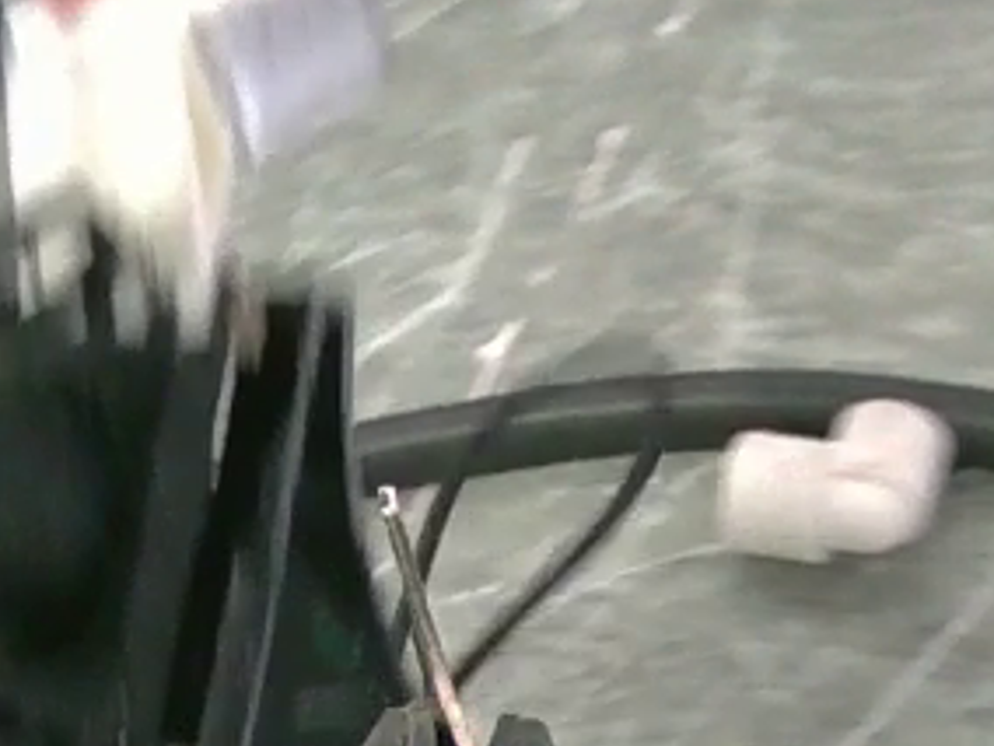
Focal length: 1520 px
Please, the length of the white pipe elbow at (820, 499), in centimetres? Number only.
7.0
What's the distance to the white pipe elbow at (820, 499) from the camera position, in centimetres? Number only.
45.1
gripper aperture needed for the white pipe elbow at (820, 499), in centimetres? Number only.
3.7
